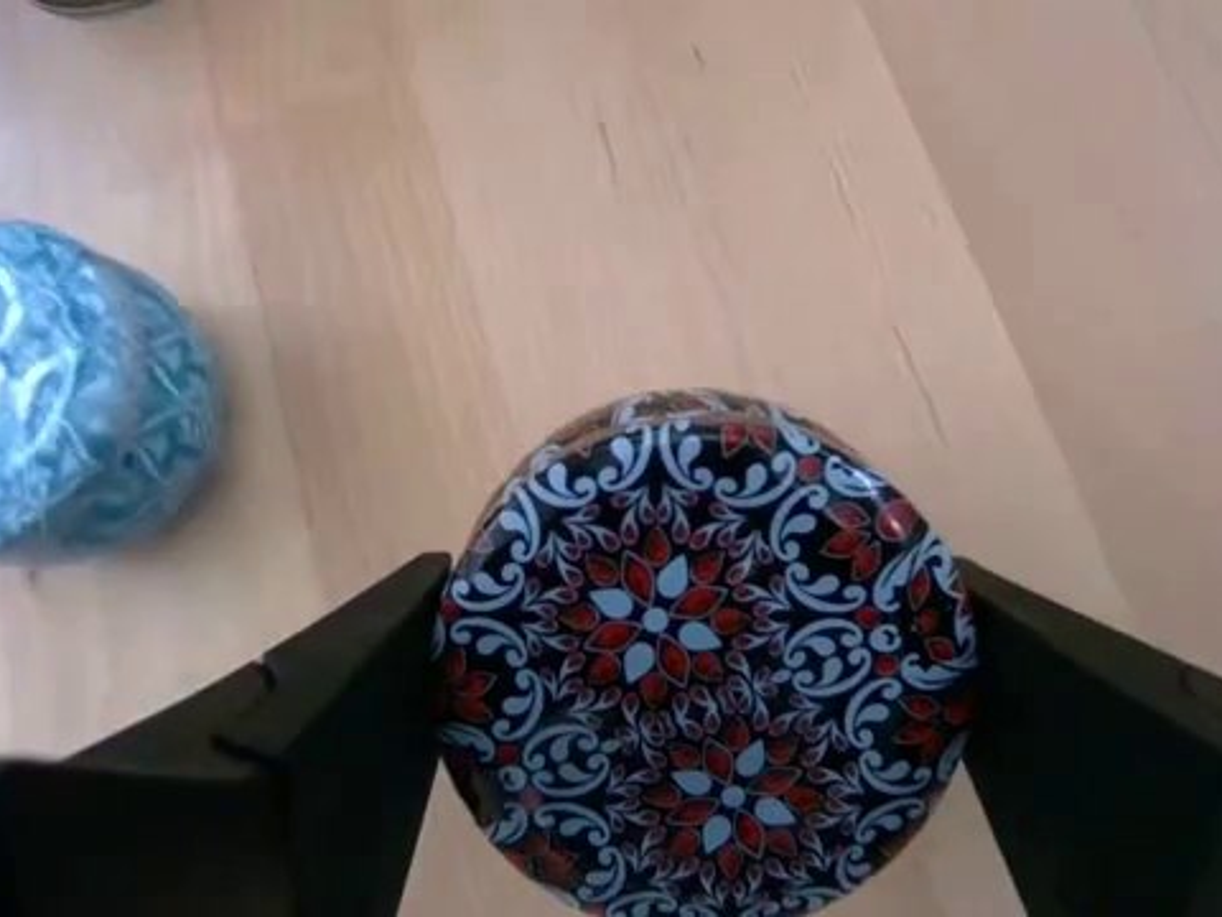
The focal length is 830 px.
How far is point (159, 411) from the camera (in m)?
0.146
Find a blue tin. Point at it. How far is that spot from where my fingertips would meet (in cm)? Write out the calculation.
Where the fingertips would meet: pixel (703, 596), depth ≈ 10.9 cm
Blue tin: pixel (6, 385), depth ≈ 13.7 cm
Forward = object depth - fingertip depth = 13.7 - 10.9 = 2.8 cm
Right of the fingertips ≈ -11.4 cm
Down from the fingertips ≈ -3.0 cm
Straight-line distance = sqrt(forward^2 + right^2 + down^2) = sqrt(2.8^2 + (-11.4)^2 + (-3.0)^2) = 12.1 cm
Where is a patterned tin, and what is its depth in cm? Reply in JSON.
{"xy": [701, 645], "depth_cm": 8.4}
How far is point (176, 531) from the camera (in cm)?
17.3
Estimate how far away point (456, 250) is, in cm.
17.3
